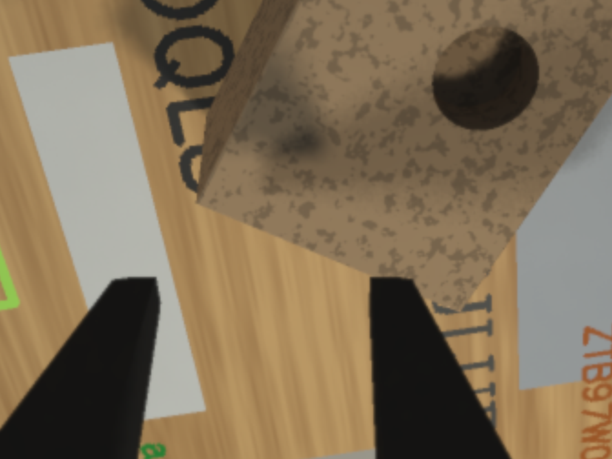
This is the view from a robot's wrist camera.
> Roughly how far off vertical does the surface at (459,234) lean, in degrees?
90 deg.
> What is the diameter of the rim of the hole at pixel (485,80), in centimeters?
2.0 cm.
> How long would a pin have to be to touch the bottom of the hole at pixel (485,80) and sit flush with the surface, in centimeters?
1.3 cm.
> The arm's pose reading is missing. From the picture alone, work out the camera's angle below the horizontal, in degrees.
61 deg.
